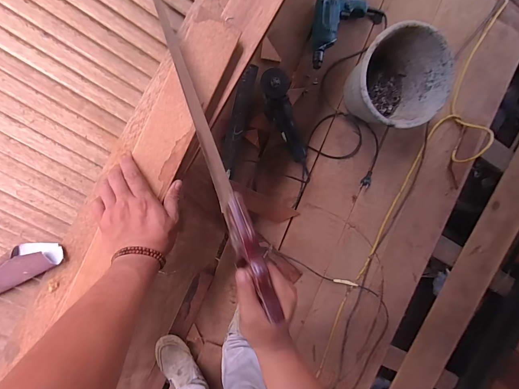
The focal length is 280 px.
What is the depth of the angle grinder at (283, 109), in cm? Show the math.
Opposite edges: (276, 67), (296, 162)
True span ≈ 31.0 cm
Span in pixels = √((296 - 276)² + (162 - 67)²) = 97 px
Depth = focal length · true span / span in pixels = 280 · 31.0 / 97 = 89.5 cm
